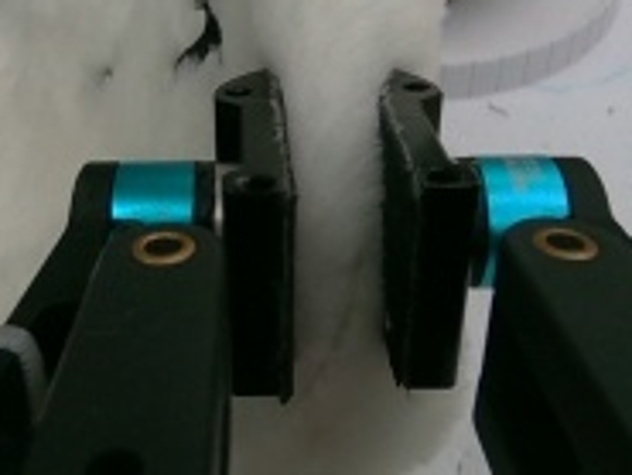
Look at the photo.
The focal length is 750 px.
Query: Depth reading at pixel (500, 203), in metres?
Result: 0.088 meters
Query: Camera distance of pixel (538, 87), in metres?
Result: 0.260 meters
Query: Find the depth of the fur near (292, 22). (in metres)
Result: 0.102 meters
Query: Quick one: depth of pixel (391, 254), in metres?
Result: 0.098 meters
